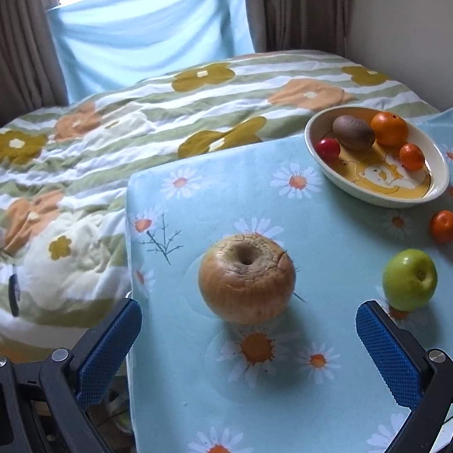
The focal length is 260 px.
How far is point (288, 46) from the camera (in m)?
1.196
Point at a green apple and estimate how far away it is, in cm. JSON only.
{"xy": [410, 279], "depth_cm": 16.7}
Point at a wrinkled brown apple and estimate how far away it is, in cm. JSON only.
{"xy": [247, 279], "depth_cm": 16.4}
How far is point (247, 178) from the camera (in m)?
0.307
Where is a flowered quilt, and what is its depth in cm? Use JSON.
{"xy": [86, 140], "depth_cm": 75.7}
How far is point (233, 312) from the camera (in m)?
0.166
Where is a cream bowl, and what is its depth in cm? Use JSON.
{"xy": [356, 190], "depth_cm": 24.0}
